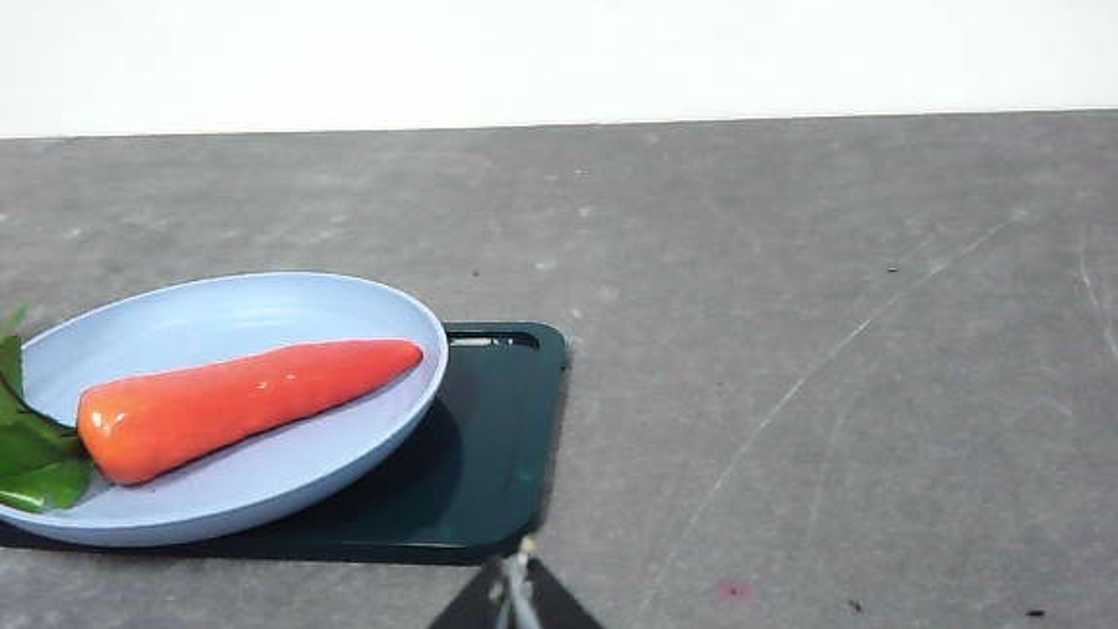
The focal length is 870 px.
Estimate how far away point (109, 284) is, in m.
0.520
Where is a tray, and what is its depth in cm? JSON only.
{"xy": [455, 499], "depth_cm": 32.3}
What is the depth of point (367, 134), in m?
0.740
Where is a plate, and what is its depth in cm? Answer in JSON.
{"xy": [334, 311], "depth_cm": 42.8}
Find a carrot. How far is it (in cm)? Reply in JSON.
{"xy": [144, 424], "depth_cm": 31.9}
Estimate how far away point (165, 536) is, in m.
0.301
